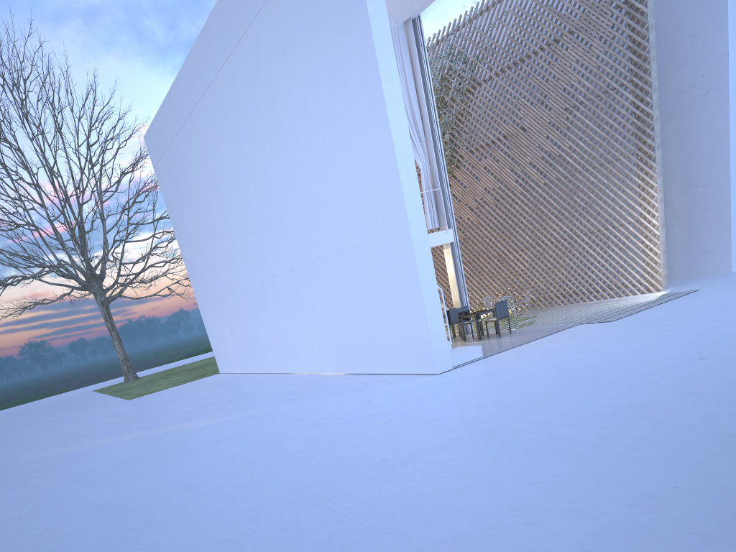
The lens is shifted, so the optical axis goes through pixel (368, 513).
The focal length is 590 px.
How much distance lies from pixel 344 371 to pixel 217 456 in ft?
10.5

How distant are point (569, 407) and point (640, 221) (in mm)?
5433

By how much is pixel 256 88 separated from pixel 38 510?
5523 millimetres

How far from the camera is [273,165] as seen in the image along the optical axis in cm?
719

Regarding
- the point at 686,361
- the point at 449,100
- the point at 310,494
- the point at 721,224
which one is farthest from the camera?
the point at 449,100

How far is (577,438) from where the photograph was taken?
3.16m

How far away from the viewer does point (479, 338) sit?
24.7ft

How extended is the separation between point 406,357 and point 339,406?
1152mm

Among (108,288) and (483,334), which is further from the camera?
(108,288)

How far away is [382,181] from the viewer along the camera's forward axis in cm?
556

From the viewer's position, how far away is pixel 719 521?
6.63 feet

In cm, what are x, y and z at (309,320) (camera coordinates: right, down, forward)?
(-79, -260, 795)

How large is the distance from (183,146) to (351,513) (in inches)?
360

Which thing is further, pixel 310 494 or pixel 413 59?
pixel 413 59

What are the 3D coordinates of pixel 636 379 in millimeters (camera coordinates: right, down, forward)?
(1809, -903, 3985)

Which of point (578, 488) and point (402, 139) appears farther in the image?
point (402, 139)

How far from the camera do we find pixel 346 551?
252cm

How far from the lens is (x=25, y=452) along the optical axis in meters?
8.07

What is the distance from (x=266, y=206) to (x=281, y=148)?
38.0 inches

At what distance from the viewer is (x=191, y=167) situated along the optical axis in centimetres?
942

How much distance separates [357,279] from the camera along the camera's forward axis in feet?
21.5

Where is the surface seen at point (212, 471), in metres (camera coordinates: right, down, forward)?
(-1.17, -0.31, 4.44)

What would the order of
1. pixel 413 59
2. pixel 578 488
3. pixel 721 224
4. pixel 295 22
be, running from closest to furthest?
pixel 578 488, pixel 295 22, pixel 413 59, pixel 721 224
